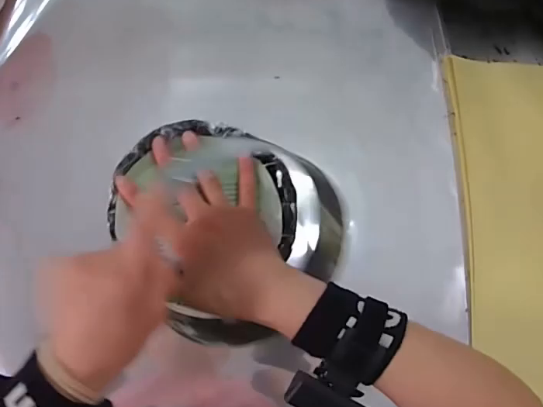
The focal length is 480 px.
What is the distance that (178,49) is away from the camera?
468 millimetres

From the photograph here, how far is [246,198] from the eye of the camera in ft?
1.423

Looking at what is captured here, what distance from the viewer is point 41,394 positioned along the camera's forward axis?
0.935 ft

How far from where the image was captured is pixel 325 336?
34.9 cm

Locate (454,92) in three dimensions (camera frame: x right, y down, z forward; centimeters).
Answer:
(21.4, -12.4, 51.3)

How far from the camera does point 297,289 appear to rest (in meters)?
0.366

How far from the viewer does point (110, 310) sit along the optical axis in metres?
0.280

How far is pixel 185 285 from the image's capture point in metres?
0.394

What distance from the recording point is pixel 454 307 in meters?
0.494

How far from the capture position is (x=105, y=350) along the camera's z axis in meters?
0.288

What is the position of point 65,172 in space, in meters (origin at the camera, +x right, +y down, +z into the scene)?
(-0.205, -0.028, 0.444)

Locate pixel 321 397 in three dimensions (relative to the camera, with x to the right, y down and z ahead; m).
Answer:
(0.041, 0.156, 0.359)
